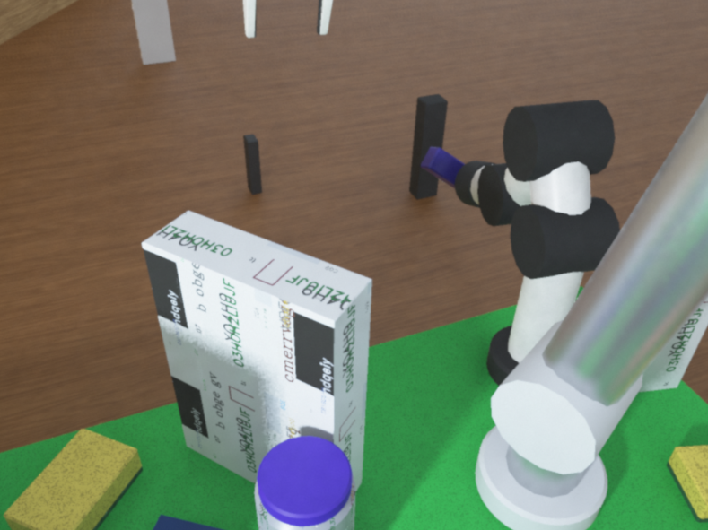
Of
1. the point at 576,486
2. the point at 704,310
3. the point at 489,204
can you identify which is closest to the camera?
the point at 576,486

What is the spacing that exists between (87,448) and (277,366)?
0.846ft

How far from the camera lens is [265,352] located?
0.522 m

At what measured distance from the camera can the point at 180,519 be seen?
24.37 inches

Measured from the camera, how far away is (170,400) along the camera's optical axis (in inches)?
61.19

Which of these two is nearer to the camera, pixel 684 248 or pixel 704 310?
pixel 684 248

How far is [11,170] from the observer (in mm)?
2375

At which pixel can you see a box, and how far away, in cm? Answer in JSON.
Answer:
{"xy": [259, 343], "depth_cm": 51.8}

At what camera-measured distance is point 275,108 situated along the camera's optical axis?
111.71 inches

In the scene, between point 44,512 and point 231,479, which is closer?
point 44,512

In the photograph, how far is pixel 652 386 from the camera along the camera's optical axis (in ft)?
2.500

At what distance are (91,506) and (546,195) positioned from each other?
0.521 metres

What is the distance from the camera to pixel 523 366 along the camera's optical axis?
1.836ft

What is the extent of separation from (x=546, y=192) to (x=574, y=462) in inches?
10.09

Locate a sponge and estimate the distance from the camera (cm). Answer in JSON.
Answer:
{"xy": [76, 488], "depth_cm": 61.2}

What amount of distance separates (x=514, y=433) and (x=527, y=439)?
12 mm

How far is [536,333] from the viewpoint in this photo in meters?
0.714

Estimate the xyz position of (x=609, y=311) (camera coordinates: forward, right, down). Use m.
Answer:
(0.467, 0.183, 0.033)

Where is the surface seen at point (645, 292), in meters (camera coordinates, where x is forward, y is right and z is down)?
(0.439, 0.197, 0.019)

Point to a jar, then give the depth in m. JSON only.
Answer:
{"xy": [305, 490], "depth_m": 0.489}
